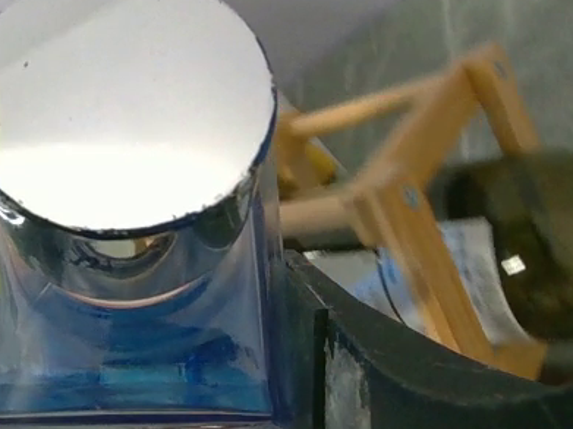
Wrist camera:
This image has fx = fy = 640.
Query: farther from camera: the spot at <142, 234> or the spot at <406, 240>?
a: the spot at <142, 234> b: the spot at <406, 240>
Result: b
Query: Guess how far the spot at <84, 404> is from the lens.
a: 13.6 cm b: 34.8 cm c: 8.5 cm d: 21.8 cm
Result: c
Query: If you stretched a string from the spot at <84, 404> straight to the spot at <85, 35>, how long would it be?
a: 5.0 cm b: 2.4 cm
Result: a
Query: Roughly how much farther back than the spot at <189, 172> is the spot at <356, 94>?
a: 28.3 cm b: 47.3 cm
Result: b
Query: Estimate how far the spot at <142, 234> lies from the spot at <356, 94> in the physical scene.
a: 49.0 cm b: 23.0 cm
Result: a
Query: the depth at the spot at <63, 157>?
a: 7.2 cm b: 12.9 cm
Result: a
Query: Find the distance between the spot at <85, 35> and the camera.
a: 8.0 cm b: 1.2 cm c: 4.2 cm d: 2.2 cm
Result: a
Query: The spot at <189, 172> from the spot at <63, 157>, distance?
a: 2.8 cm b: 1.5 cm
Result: b
